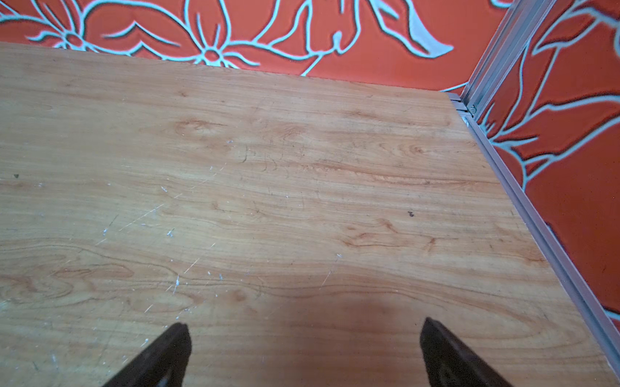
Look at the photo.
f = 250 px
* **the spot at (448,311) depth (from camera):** 18.1 cm
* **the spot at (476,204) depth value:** 25.5 cm
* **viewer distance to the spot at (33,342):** 14.5 cm
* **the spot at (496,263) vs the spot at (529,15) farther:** the spot at (529,15)
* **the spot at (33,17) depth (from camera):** 38.8 cm
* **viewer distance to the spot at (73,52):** 38.5 cm
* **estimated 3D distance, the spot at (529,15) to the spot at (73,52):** 69.3 cm
